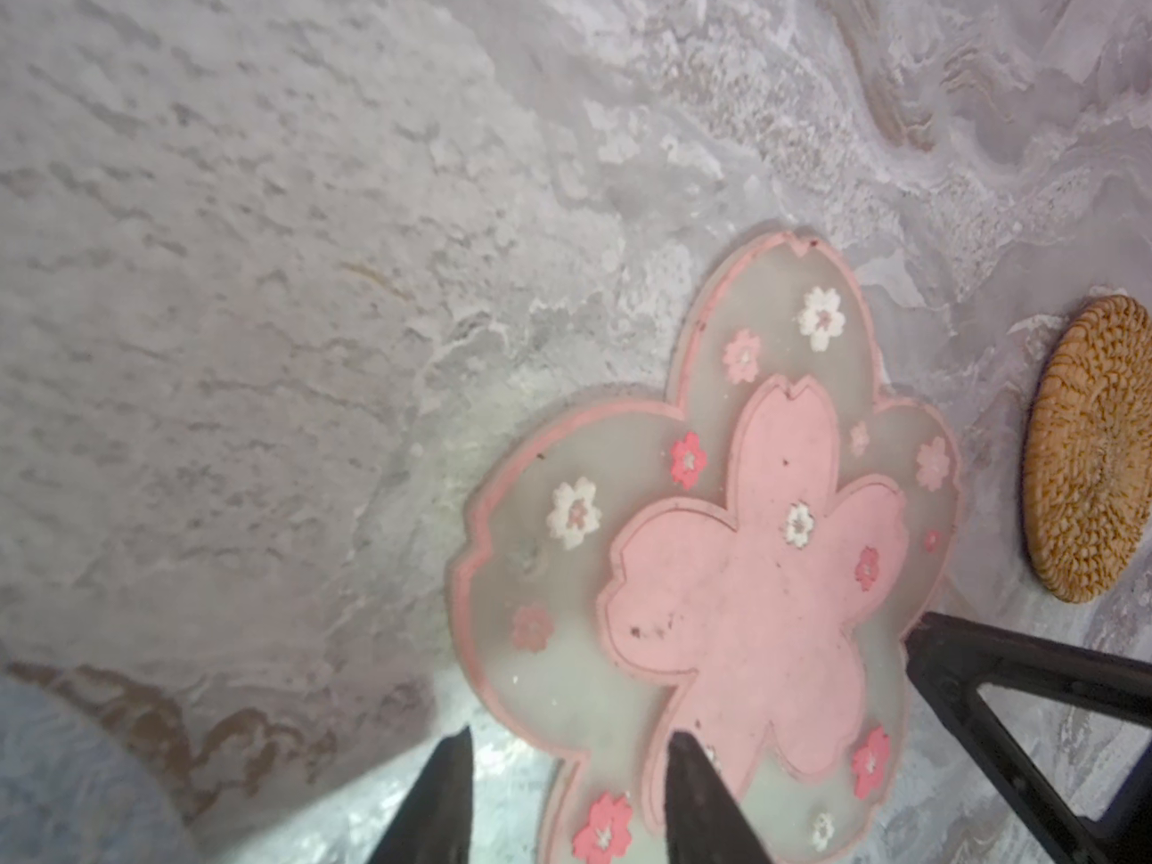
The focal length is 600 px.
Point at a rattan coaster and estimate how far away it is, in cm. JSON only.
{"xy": [1096, 426], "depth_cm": 21.7}
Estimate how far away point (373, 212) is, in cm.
9.0
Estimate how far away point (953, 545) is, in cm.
18.3
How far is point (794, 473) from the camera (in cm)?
14.1
